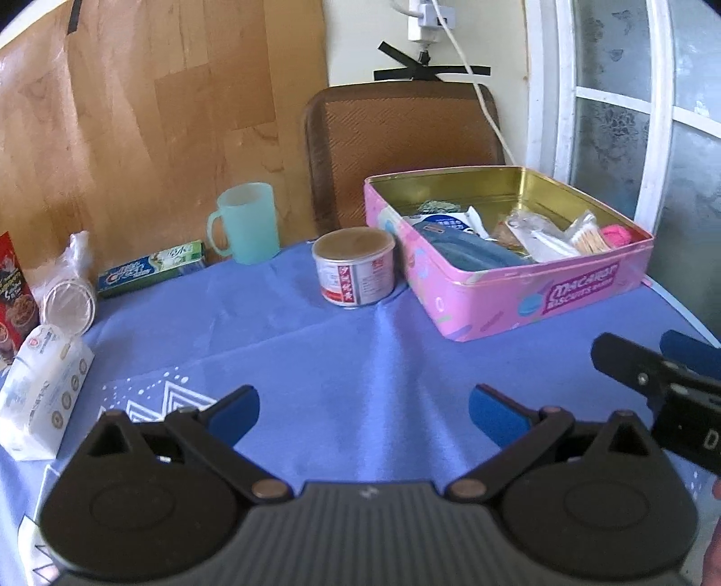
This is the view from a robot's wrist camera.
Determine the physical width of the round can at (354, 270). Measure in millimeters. 83 mm
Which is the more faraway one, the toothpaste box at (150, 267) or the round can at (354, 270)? The toothpaste box
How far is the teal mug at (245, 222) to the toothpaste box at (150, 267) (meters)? 0.178 m
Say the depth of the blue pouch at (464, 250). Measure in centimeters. 33.6 cm
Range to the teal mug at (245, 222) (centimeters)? 42.1 cm
